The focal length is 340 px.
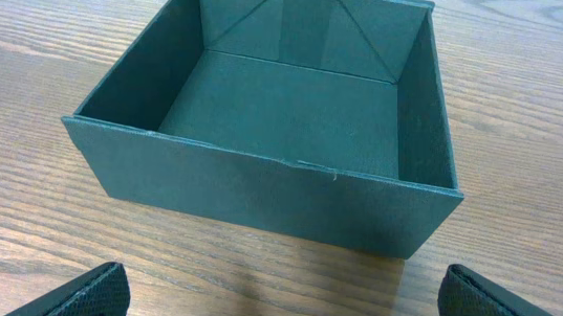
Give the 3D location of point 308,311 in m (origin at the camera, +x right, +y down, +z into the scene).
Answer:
(0.016, 0.089, 0.196)

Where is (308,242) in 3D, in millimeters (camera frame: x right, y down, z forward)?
(18, 55, 223)

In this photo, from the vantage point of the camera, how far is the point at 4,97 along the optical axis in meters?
0.285

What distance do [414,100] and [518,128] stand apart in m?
0.123

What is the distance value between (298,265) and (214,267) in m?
0.052

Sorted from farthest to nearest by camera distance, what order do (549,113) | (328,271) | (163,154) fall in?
(549,113) → (328,271) → (163,154)

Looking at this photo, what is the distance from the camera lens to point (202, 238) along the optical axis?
22.0 cm

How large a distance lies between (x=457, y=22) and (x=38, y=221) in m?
0.465

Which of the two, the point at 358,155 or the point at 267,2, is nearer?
the point at 358,155

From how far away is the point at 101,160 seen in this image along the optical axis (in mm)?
193

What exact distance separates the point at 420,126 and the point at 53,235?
0.817 feet

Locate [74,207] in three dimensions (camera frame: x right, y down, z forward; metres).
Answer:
(-0.139, 0.034, 0.227)

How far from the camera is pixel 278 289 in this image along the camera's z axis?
203 mm

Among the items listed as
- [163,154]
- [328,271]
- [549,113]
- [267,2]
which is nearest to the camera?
[163,154]

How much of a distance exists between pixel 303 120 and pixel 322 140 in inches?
1.03

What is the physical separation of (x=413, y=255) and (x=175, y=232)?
6.14 inches

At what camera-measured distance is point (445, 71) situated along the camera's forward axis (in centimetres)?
34.6

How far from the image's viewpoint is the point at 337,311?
0.197 m

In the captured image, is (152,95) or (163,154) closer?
(163,154)

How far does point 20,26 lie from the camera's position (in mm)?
348

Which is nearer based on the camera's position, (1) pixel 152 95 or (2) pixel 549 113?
(1) pixel 152 95

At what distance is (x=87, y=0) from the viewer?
38.6cm

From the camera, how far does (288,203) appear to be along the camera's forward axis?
0.189m
